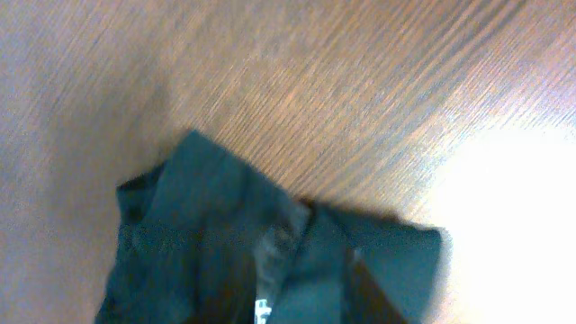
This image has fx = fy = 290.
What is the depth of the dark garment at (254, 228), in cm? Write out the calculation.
Actual size: about 18.1 cm
Endpoints: (120, 227), (438, 231)
Apparent size = sqrt((438 - 120)^2 + (231 - 227)^2) = 318 px
Depth = focal length * actual size / apparent size = 290 * 18.1 / 318 = 16.5 cm
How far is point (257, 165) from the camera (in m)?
0.165
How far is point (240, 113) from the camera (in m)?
0.167
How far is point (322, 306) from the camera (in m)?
0.157
